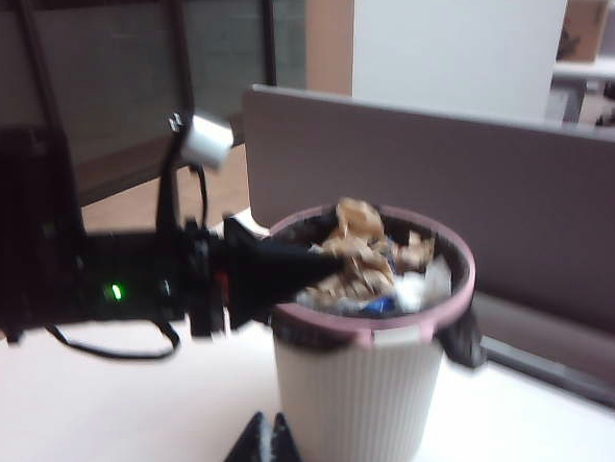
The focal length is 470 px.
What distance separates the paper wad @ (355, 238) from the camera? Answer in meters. 0.60
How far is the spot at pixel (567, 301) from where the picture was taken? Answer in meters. 0.77
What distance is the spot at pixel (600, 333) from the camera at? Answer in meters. 0.74
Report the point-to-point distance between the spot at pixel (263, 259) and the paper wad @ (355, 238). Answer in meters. 0.32
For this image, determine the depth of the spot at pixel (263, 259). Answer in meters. 0.29
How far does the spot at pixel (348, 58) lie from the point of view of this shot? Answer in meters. 2.05
